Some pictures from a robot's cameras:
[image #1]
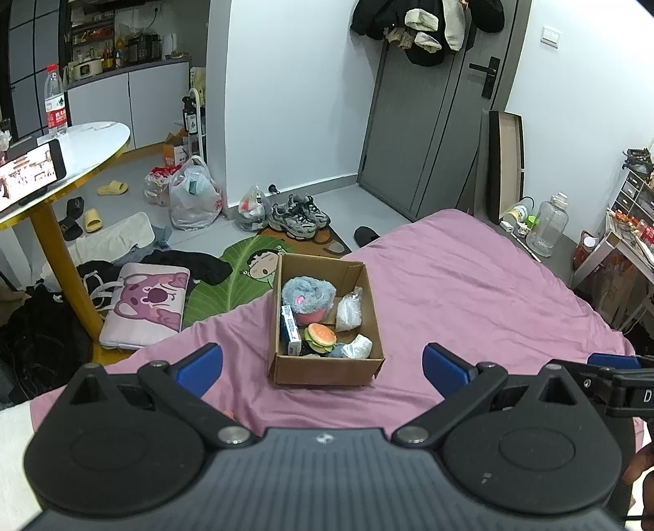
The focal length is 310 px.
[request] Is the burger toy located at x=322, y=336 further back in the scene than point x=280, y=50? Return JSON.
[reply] {"value": false}
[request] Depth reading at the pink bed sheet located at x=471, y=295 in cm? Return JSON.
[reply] {"value_cm": 62.2}
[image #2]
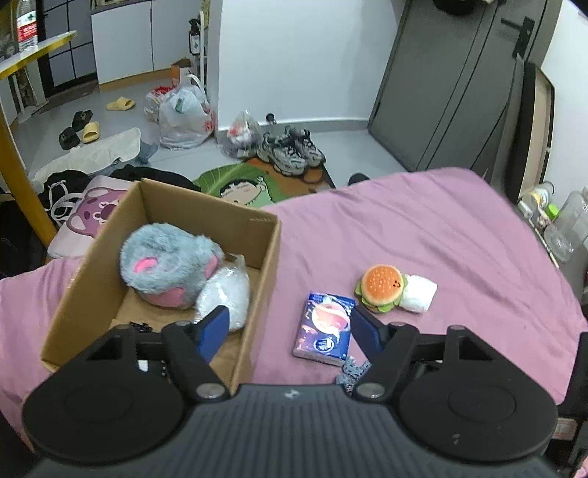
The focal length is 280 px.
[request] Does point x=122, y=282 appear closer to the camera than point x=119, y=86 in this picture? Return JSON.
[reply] {"value": true}
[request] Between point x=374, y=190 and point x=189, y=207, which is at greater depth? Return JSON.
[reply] {"value": "point x=374, y=190"}
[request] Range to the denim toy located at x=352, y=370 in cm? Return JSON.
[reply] {"value_cm": 24.8}
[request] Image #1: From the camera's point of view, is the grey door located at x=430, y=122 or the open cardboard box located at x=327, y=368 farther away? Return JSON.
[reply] {"value": "grey door"}
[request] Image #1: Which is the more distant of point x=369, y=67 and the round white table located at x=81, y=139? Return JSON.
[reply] {"value": "point x=369, y=67"}
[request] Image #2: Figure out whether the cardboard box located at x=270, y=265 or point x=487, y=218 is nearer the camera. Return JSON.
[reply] {"value": "cardboard box located at x=270, y=265"}
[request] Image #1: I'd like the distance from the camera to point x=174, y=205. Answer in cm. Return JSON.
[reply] {"value_cm": 126.0}
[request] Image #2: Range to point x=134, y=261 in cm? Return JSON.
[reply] {"value_cm": 22.1}
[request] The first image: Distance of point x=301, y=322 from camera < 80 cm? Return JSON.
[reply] {"value": true}
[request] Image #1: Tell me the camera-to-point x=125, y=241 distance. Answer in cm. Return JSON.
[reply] {"value_cm": 120.6}
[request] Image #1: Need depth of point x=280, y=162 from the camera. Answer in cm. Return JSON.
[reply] {"value_cm": 146.8}
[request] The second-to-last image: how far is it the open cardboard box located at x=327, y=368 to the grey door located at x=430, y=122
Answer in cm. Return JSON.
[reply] {"value_cm": 139.4}
